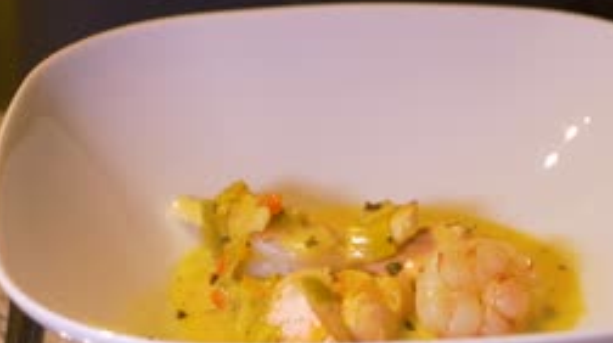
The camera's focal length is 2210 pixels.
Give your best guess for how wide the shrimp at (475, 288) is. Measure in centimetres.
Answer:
3.3 centimetres
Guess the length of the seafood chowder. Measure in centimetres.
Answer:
11.8 centimetres
